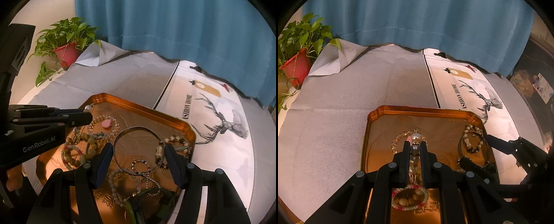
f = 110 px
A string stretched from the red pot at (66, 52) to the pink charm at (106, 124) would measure 0.467 meters.
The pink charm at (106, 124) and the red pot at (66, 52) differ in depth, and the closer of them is the pink charm.
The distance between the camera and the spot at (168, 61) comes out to 0.457 meters.
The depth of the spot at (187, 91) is 0.297 meters.
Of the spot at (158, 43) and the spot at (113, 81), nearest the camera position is the spot at (113, 81).
